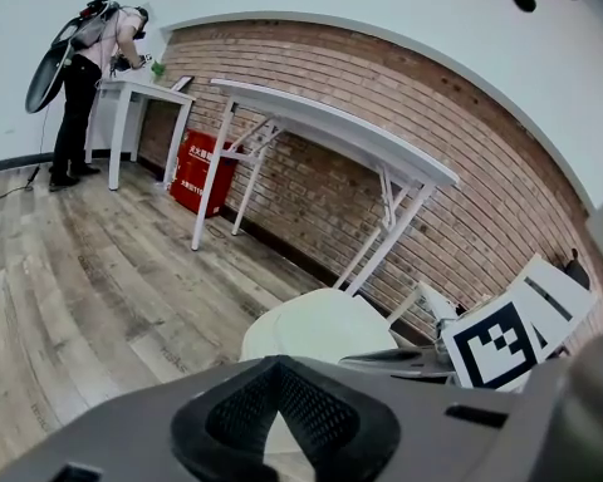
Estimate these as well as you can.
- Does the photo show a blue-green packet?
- No.
- depth from camera for the red box
No need to be exact.
- 107 centimeters, roughly.
- How far is the spot at pixel (239, 329) from where the picture was taken? No need to be exact.
- Around 62 centimeters.
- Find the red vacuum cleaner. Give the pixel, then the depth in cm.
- I can't spot any red vacuum cleaner.
